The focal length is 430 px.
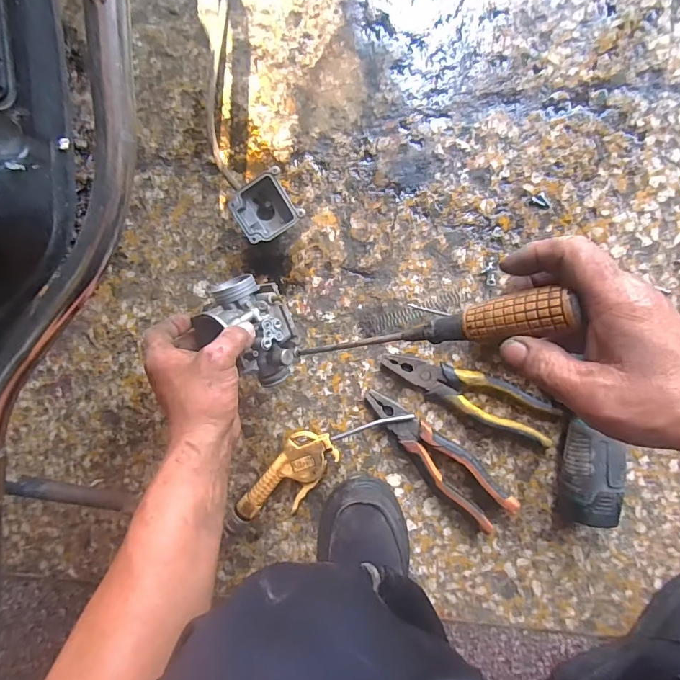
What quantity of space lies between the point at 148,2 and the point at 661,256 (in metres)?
0.633

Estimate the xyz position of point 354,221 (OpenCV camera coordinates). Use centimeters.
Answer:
(1.6, -13.3, 48.1)

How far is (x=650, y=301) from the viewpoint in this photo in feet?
0.714

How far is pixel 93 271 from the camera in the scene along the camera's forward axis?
0.259 metres

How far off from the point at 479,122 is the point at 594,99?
0.116 m

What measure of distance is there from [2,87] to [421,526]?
1.666 ft

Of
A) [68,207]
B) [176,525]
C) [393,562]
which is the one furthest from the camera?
[393,562]

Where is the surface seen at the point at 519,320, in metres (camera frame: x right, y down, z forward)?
(0.105, -0.012, 0.257)

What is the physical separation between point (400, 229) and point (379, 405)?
19.6 cm

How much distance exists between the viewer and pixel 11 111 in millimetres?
193

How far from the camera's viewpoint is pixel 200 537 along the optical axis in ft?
1.013

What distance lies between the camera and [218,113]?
1.590 feet

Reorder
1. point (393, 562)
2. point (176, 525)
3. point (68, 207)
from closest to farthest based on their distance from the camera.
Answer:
1. point (68, 207)
2. point (176, 525)
3. point (393, 562)

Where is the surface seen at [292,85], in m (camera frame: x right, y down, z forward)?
(-0.054, -0.287, 0.477)

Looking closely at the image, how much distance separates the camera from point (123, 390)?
51.4 cm

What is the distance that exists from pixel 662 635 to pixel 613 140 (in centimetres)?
49.9

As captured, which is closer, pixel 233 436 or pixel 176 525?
pixel 176 525

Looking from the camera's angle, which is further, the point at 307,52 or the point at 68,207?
the point at 307,52

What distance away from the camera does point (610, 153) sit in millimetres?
450

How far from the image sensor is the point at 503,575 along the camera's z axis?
1.592ft

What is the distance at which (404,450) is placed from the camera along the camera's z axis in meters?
0.485

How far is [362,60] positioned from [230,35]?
15.4 cm

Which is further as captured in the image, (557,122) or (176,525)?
(557,122)
